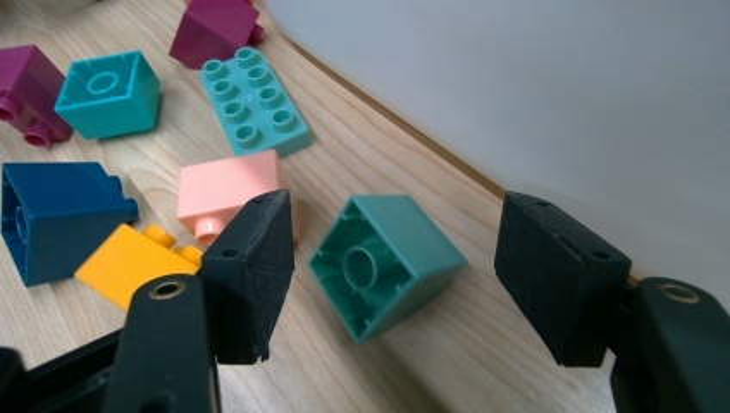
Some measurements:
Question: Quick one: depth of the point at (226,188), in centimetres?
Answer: 11.5

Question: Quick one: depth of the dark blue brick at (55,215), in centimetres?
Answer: 12.0

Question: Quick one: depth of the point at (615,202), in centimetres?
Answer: 9.6

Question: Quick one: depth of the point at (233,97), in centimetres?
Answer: 16.7

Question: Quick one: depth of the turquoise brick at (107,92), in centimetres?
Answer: 16.0

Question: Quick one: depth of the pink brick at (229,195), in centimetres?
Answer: 11.3

